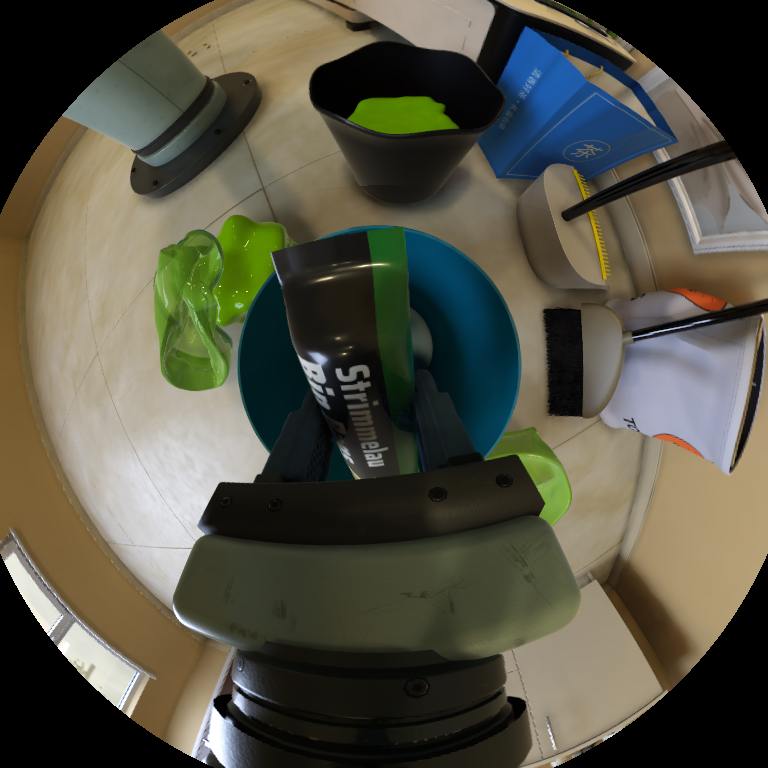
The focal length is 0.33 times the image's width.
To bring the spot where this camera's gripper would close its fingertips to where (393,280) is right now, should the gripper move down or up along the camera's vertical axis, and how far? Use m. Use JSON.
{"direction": "up", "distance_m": 0.046}

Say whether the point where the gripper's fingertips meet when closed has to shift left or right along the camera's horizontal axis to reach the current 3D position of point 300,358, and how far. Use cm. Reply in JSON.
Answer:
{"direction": "left", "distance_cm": 2.5}

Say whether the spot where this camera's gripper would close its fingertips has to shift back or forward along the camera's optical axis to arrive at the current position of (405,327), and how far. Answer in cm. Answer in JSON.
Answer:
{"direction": "back", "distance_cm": 6.2}

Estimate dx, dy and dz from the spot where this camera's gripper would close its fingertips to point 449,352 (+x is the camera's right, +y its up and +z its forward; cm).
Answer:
(10.5, 5.5, 21.2)

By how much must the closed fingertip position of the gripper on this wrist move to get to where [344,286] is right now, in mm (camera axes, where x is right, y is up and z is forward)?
(-7, 44, -64)

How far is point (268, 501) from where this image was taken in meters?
0.060

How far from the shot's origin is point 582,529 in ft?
1.912

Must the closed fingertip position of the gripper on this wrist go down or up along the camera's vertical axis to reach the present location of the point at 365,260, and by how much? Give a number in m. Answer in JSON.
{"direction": "up", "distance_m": 0.055}

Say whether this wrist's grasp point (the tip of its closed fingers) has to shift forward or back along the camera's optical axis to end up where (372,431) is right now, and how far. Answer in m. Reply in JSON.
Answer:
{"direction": "back", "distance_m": 0.041}

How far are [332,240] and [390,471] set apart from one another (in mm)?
122

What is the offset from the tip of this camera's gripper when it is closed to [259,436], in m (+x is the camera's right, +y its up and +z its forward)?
(-0.105, -0.040, 0.054)

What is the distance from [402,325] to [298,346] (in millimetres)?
39

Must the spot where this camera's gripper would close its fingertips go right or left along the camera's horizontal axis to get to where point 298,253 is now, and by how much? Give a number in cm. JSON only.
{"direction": "left", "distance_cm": 2.5}

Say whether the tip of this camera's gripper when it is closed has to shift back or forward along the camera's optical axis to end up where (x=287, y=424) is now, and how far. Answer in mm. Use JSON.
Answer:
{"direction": "back", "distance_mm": 42}

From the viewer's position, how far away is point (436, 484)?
0.198 feet

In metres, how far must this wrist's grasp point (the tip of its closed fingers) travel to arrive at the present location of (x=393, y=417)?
0.044

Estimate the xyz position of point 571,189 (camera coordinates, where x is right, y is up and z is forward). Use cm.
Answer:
(32.3, 33.6, 25.7)

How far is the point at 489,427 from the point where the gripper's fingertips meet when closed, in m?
0.132

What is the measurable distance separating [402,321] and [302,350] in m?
0.038

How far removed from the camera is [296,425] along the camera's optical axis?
0.109 metres
